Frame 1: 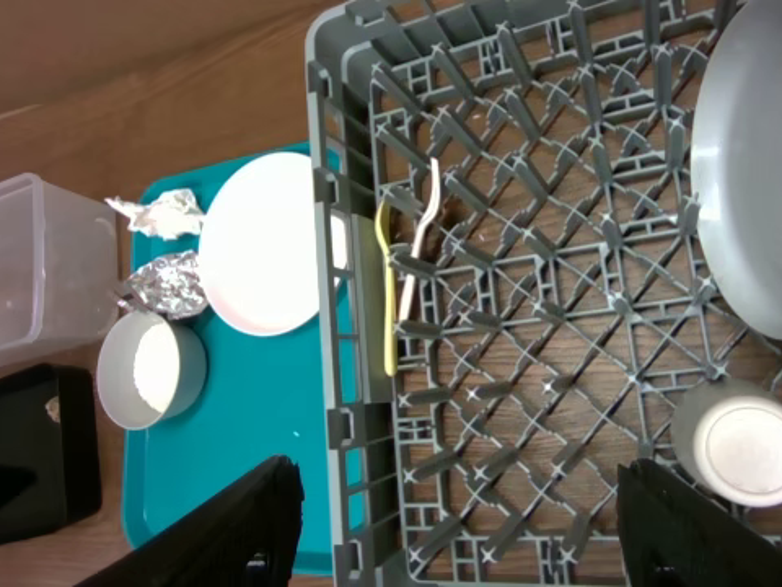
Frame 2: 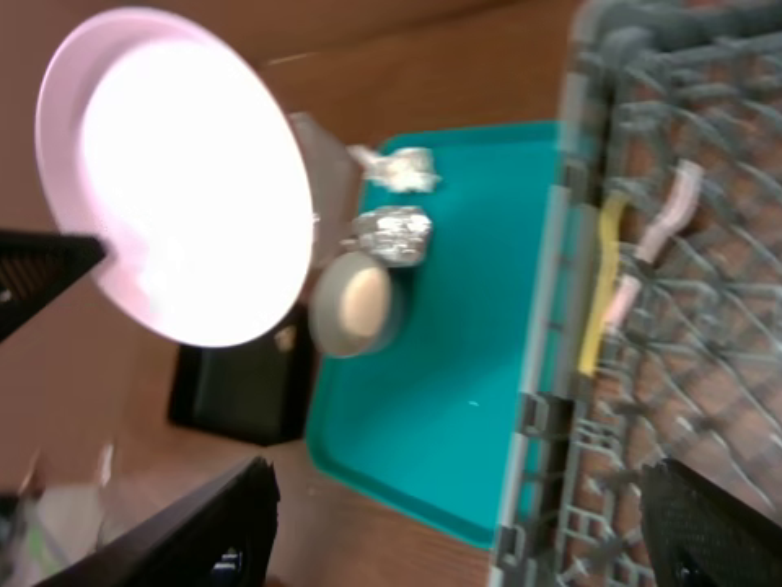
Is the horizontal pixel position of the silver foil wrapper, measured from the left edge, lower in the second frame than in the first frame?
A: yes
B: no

B

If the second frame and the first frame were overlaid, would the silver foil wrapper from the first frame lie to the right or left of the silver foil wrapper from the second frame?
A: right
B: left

B

